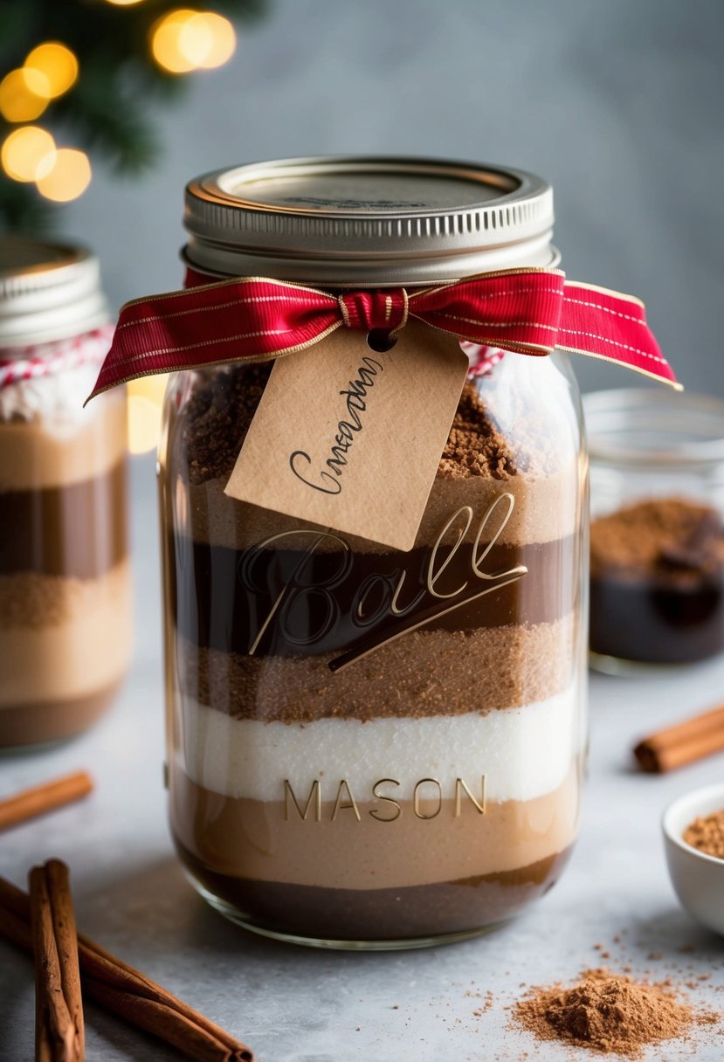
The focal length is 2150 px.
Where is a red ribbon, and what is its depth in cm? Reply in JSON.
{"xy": [315, 315], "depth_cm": 46.1}
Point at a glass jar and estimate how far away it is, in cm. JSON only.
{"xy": [441, 696], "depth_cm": 47.7}
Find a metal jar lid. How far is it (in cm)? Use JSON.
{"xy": [366, 219], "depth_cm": 45.7}
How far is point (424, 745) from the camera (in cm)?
48.0
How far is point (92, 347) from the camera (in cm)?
60.0
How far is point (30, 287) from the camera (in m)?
0.578
